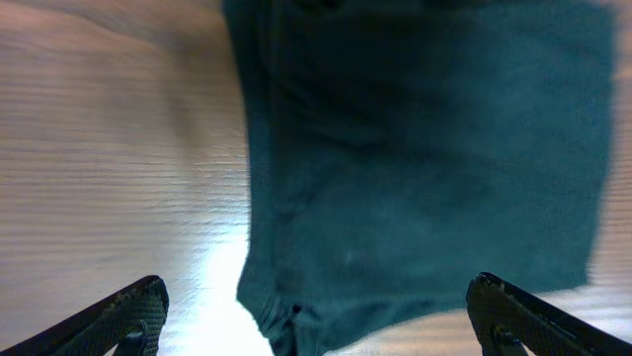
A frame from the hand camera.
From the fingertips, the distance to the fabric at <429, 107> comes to 4 inches.
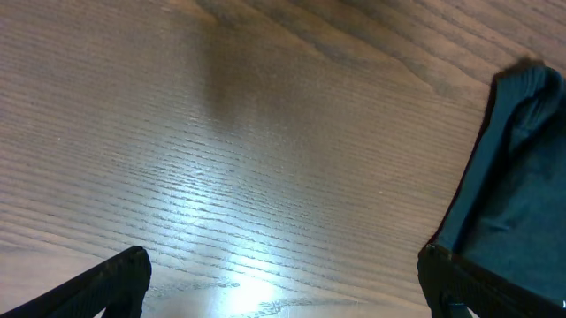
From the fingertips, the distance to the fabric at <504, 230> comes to 10 inches.
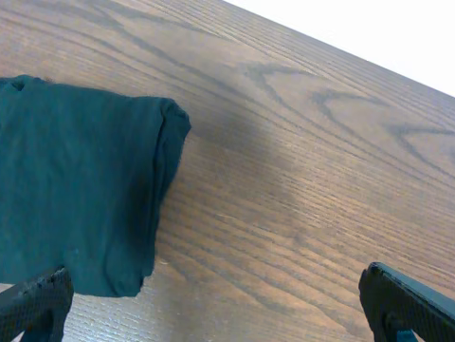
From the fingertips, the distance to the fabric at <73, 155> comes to 9 inches.
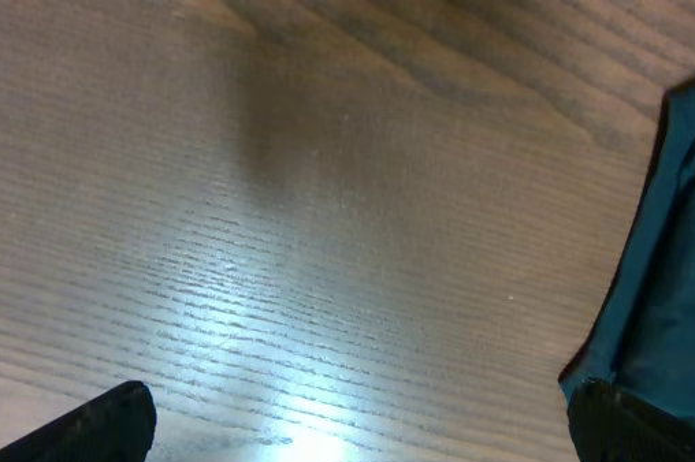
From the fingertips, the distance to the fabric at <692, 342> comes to 9 inches.
